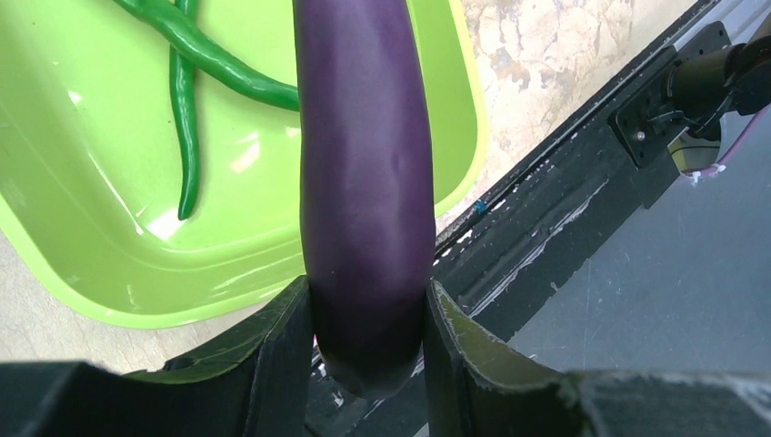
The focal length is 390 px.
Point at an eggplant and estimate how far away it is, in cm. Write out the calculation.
Location: (367, 227)
Opposite edges: (300, 200), (433, 196)
Size in pixels = sqrt((433 - 300)**2 + (200 - 196)**2) = 133 px
Physical size ~ 4.2 cm
Distance from the camera = focal length * physical size / size in pixels = 390 * 4.2 / 133 = 12.3 cm
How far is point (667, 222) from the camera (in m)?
0.441
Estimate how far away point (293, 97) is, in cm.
26.5
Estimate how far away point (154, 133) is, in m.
0.271
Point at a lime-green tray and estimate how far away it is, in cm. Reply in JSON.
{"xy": [145, 270], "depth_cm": 25.3}
